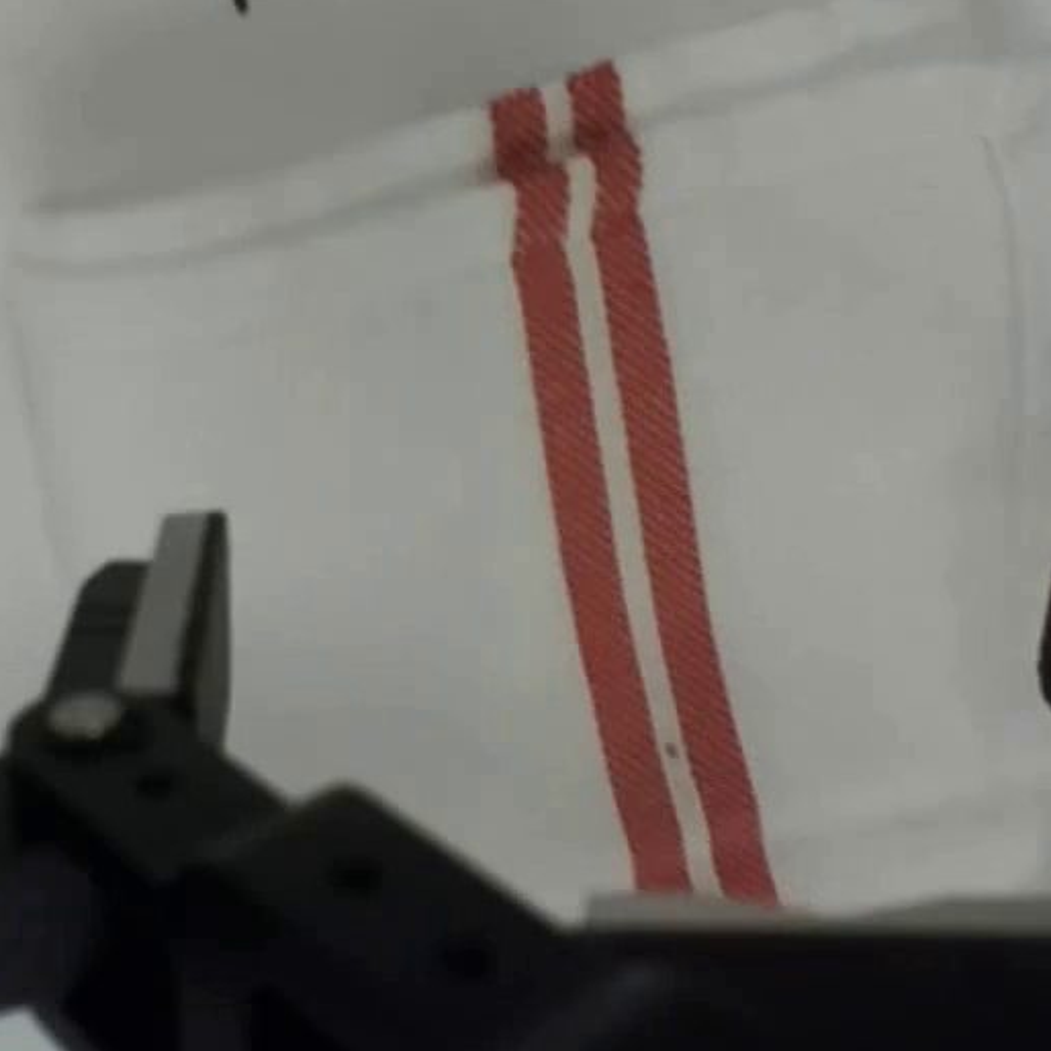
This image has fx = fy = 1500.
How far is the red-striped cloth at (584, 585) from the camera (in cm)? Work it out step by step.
Actual size ≈ 14.8 cm
Opposite edges: (531, 88), (617, 889)
Apparent size = √((617 − 531)² + (889 − 88)²) = 806 px
Depth = focal length × actual size / apparent size = 1500 × 14.8 / 806 = 27.5 cm
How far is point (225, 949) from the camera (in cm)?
9.5
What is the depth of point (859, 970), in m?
0.094
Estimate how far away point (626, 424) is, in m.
0.258
